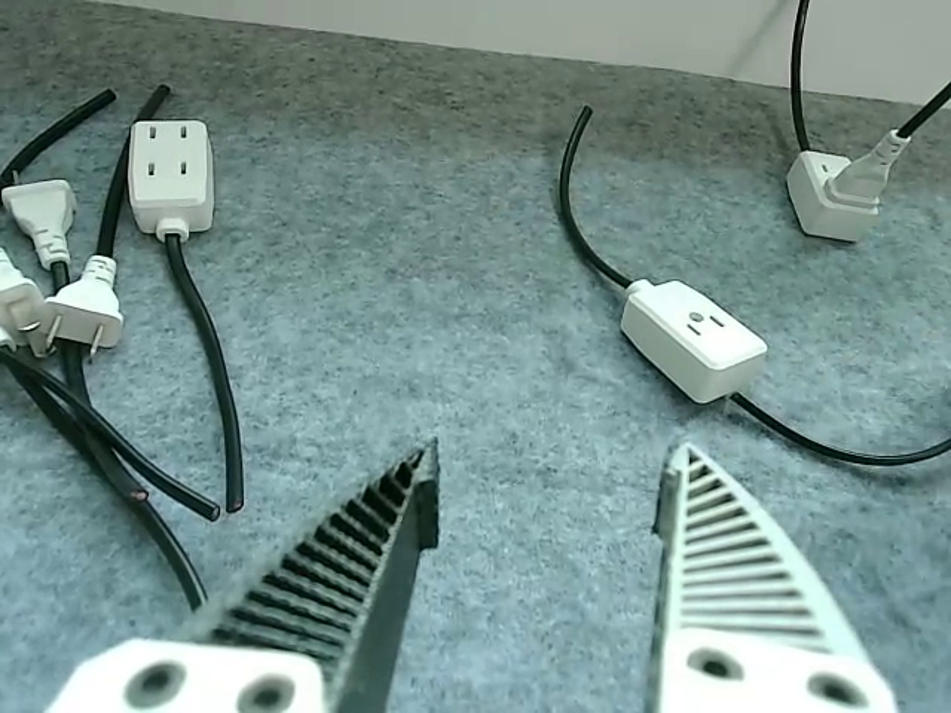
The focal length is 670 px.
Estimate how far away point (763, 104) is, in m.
0.415
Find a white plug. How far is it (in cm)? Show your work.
Location: (685, 334)
Edges: (627, 291), (747, 385)
Apparent span = √((747 − 627)² + (385 − 291)²) = 152 px
Physical span ≈ 5.6 cm
Distance from the camera = focal length × physical span / apparent span = 670 × 5.6 / 152 = 24.7 cm
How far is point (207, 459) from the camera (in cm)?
20.9
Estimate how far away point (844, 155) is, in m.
0.388
